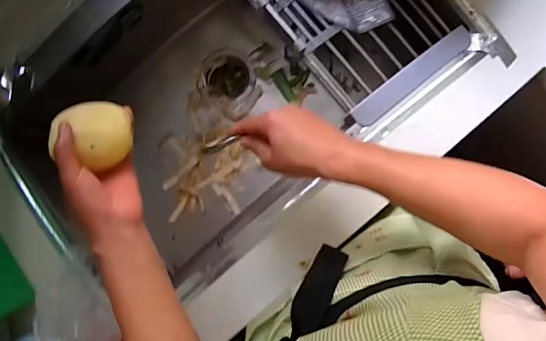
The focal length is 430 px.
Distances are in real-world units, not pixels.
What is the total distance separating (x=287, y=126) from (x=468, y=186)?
0.174 metres

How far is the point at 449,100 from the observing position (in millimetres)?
536

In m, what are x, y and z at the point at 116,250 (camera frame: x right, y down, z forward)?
(-0.140, 0.067, 0.354)

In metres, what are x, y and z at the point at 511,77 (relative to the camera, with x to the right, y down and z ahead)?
(0.332, -0.139, 0.529)

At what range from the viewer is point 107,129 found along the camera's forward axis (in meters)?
0.379

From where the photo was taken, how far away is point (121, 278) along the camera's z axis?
0.347 meters

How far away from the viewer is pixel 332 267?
15.97 inches

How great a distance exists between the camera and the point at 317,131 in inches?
15.19

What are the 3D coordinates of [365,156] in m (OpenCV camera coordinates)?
(0.079, -0.013, 0.359)

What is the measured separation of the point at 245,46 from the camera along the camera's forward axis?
0.750 meters

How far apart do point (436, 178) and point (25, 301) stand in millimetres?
538

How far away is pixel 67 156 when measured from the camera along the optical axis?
353 mm

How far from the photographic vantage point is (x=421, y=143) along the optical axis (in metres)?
0.535

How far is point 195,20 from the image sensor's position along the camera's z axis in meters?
0.719
